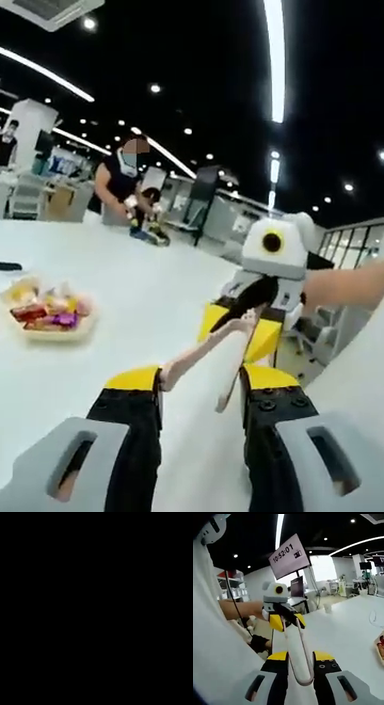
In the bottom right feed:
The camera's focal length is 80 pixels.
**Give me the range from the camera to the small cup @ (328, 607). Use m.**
0.617 m.

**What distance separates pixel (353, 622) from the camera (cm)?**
38.2 cm.

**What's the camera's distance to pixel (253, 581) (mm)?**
4062 mm.

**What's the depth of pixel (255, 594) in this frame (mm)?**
4179 mm.

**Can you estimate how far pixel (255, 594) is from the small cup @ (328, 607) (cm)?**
419.4 cm.

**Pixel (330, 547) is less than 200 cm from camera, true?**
Nope.

